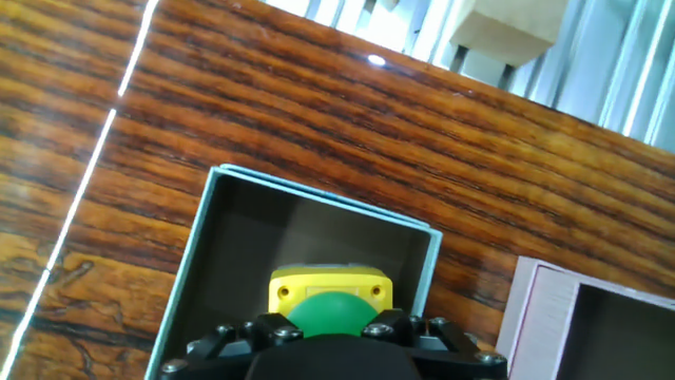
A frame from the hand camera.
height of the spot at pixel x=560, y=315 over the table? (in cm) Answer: Its height is 7.0 cm.
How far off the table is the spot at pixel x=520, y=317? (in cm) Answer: Its height is 3.1 cm.
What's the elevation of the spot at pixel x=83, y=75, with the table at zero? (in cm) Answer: Its height is 0.0 cm.
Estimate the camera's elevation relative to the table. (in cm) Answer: It's 35.6 cm up.
